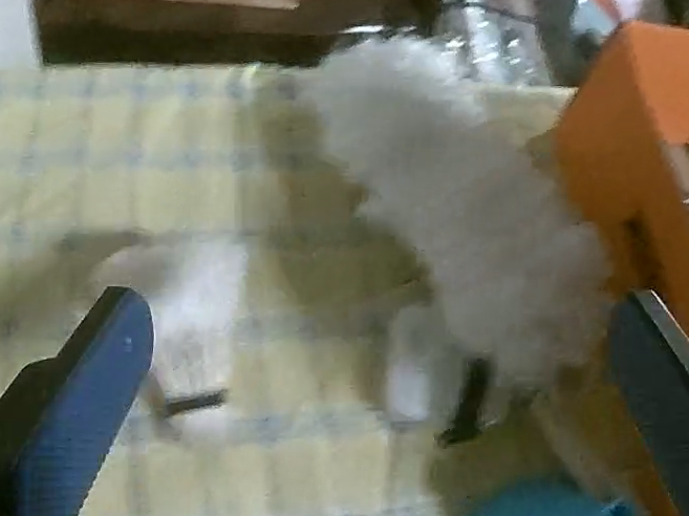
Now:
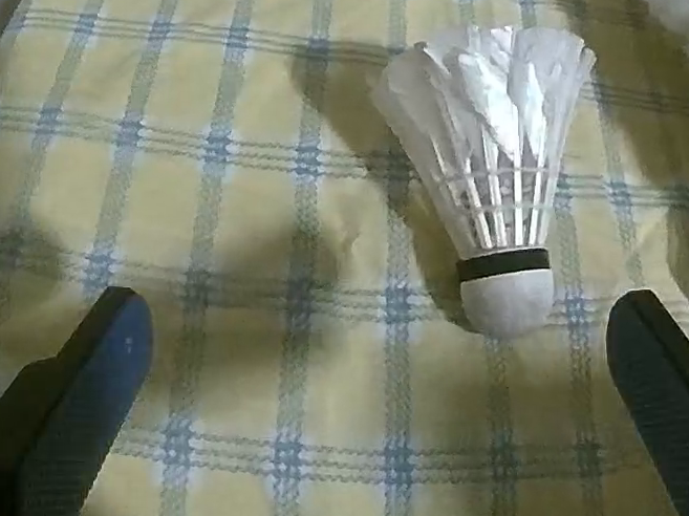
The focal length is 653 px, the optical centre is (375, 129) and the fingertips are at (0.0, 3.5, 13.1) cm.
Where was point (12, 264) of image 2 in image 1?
out of view
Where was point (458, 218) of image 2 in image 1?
[153, 374]
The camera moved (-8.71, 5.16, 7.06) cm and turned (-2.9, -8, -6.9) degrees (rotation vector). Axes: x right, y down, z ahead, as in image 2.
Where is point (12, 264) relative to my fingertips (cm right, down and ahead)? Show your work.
Match in image 1: out of view, so can't triangulate
Estimated depth ≈ 16.7 cm
Right of the camera ≈ -10.6 cm
Down from the camera ≈ 4.0 cm
From the fingertips = (right, down, depth) − fingertips = (-10.6, 4.0, 16.7) − (0.0, 3.5, 13.1) = (-10.6, 0.5, 3.6) cm
Between the fingers? no
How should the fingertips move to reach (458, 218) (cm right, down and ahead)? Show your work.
Match in image 1: (153, 374)
Lens distortion: too large to triangulate
Estimated depth ≈ 17.8 cm
Right of the camera = (x − centre x) × depth / focal length = (458 − 375) × 17.8 / 653 = 2.3 cm
Down from the camera = (y − centre y) × depth / focal length = (218 − 129) × 17.8 / 653 = 2.4 cm
From the fingertips = (right, down, depth) − fingertips = (2.3, 2.4, 17.8) − (0.0, 3.5, 13.1) = (2.3, -1.1, 4.7) cm
Between the fingers? no
